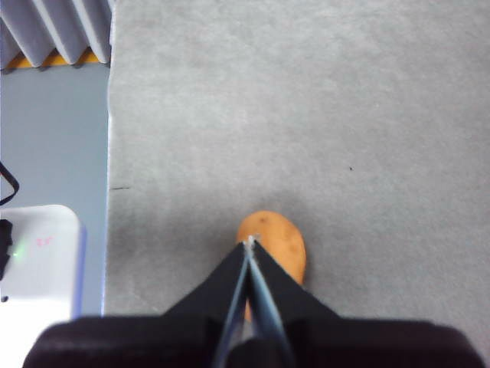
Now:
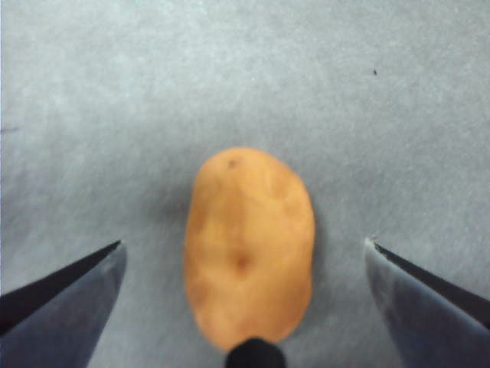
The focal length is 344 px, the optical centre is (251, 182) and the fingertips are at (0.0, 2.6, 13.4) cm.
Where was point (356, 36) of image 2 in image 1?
[341, 144]
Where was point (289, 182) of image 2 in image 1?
[293, 233]
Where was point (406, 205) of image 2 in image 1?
[364, 253]
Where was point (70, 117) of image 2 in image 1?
[162, 182]
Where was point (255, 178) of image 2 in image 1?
[275, 229]
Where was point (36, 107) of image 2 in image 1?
[141, 175]
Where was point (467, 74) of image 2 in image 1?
[410, 174]
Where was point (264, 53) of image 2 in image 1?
[282, 151]
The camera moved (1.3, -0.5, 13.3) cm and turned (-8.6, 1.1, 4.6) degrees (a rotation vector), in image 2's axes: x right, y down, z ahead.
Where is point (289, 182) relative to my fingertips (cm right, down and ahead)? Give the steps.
In image 1: (293, 233)
Lens distortion: small
Without the rotation = (293, 233) rotated by (8.6, -1.1, -4.6) degrees = (288, 178)
Shift in y = 178 - 182 = -4 px, too small to triangulate
Depth by eye ~ 15.1 cm
Right of the camera = (x - centre x) * depth / focal length = (289 - 251) * 15.1 / 344 = 1.7 cm
Down from the camera = (y - centre y) * depth / focal length = (182 - 182) * 15.1 / 344 = 0.0 cm
Offset = (right, down, depth) - fingertips = (1.7, 0.0, 15.1) - (0.0, 2.6, 13.4) = (1.7, -2.6, 1.7) cm
Is that point where the fingertips would close? no
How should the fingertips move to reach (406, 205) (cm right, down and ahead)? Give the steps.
In image 1: (364, 253)
Lens distortion: small
Without the rotation = (364, 253) rotated by (8.6, -1.1, -4.6) degrees = (358, 191)
Shift in x = 358 - 406 = -48 px
Pixels from centre = 358 - 251 = 107 px
Depth = (focal length * move right - pixels from centre * move ahead) / shift = (344 * 1.3 - 107 * 13.3) / (-48) = (447.2 - 1423.1) / (-48) = -975.9 / (-48) = 20.3 cm
Right of the camera = (x - centre x) * depth / focal length = (406 - 251) * 20.3 / 344 = 9.1 cm
Down from the camera = (y - centre y) * depth / focal length = (205 - 182) * 20.3 / 344 = 1.4 cm
Offset = (right, down, depth) - fingertips = (9.1, 1.4, 20.3) - (0.0, 2.6, 13.4) = (9.1, -1.2, 6.9) cm
Is that point where the fingertips would close? no
